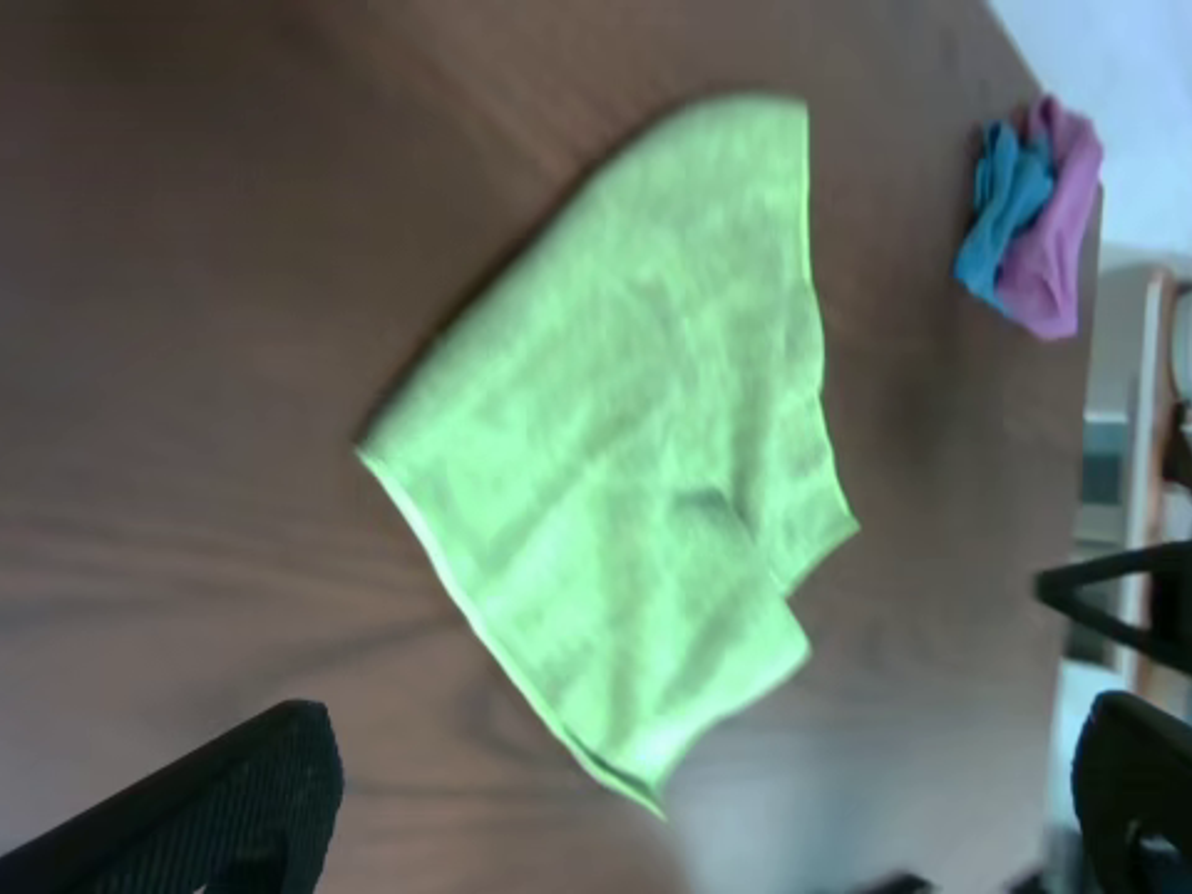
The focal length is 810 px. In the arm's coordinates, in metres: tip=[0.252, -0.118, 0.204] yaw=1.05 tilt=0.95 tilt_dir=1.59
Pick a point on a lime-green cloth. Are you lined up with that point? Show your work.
Lime-green cloth: pixel (594, 450)
Going straight down, the gripper lands at: (117, 546)
Gap right in the image ≈ 0.184 m
Gap up in the image ≈ 0.026 m
Image right, in the arm's axes = (cos(yaw), sin(yaw)) = (cos(1.05), sin(1.05)) = (0.498, 0.867)
Image up, in the arm's axes = (-sin(yaw), cos(yaw)) = (-0.867, 0.498)
Move = gap right × image right + gap up × image up = 0.184 × (0.498, 0.867) + 0.026 × (-0.867, 0.498) = (0.069, 0.172) m
Target = tip + move = (0.252, -0.118) + (0.069, 0.172) = (0.321, 0.054) m
Length of the move = √(0.069² + 0.172²) = 0.185 m
Lined up (within 0.02 m)? 0.185 ≥ 0.02, so no
